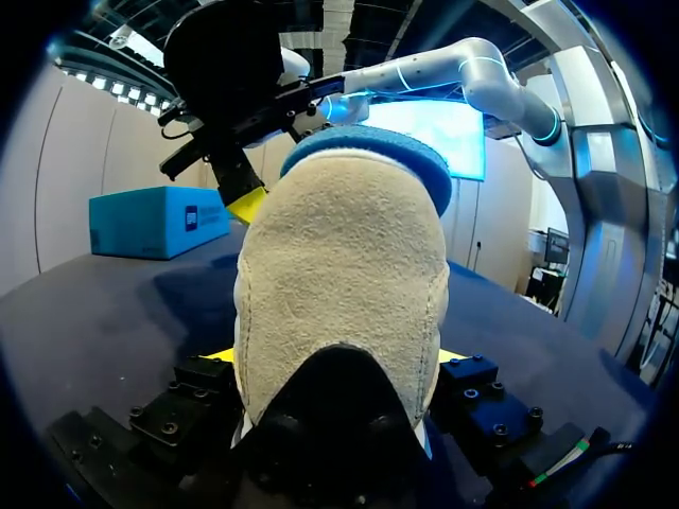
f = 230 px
Estimate the distance from the camera to the spot at pixel 524,248. Roughly is fine.
212 cm
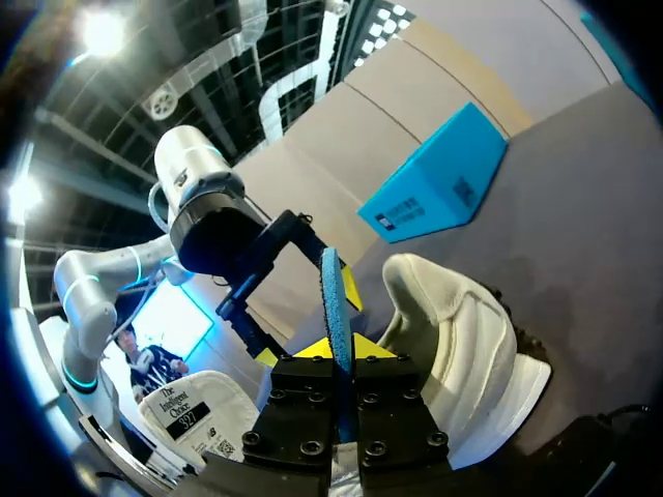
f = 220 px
Estimate the distance from the camera to the spot at pixel 219,164. Roughly is fine.
21 cm
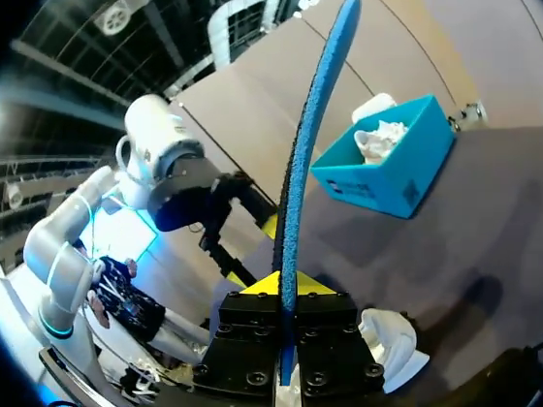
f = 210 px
Estimate the distance from the camera to the spot at pixel 246,141. Roughly is fine.
160 cm
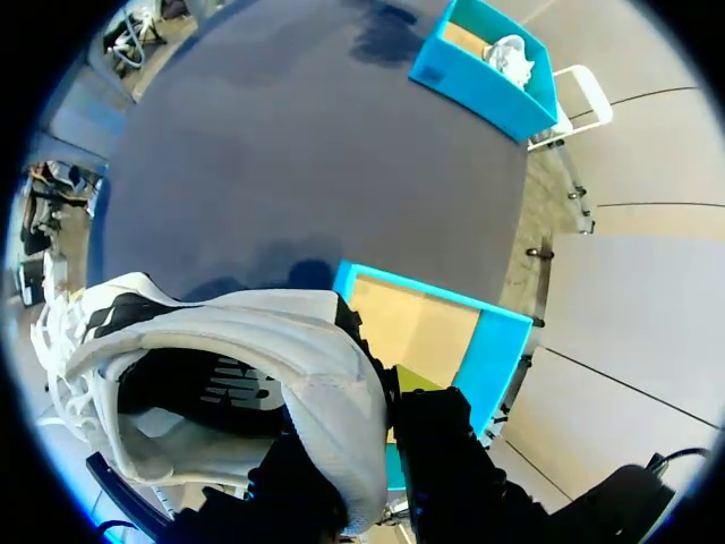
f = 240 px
Estimate the distance from the camera to the spot at pixel 416,324. Roughly is fine.
42 cm
